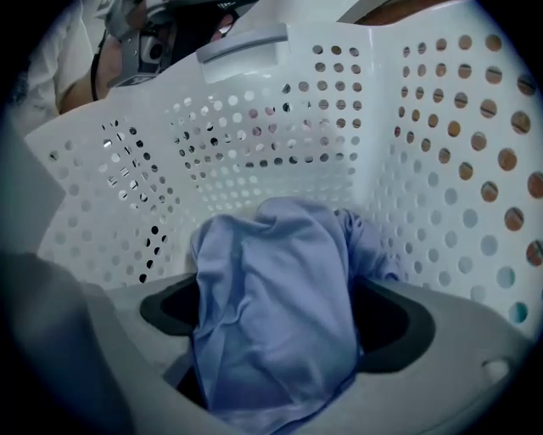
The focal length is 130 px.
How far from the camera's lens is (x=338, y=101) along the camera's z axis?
8.2cm
